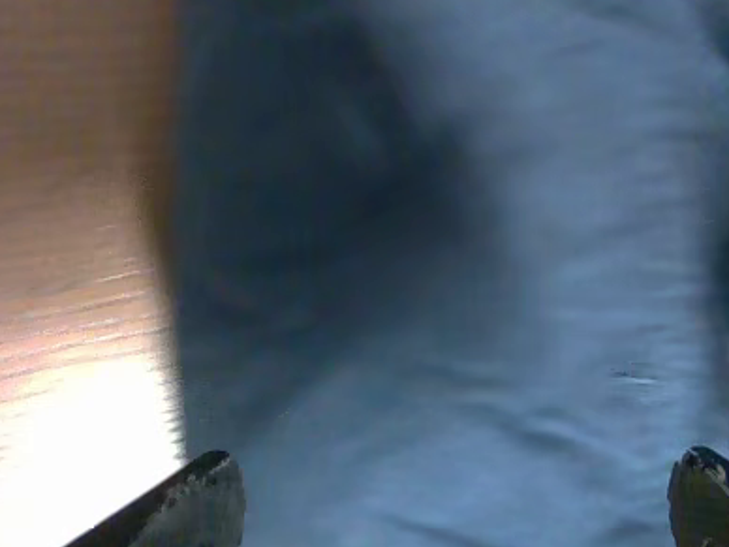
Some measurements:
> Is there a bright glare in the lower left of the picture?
Yes, there is.
> Could you work out the distance between the blue fabric at pixel (493, 249) and pixel (94, 388)? [mm]
126 millimetres.
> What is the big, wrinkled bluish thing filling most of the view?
It looks like a piece of blue fabric.
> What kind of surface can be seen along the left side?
It is a brown surface with a wood-like grain.
> What depth would a depth sensor at the camera report for the blue fabric at pixel (493, 249)? [mm]
208 millimetres.
> If I'm looking through this camera, how far away is pixel (660, 213)? [mm]
232 millimetres.
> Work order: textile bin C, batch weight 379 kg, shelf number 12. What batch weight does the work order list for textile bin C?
379 kg
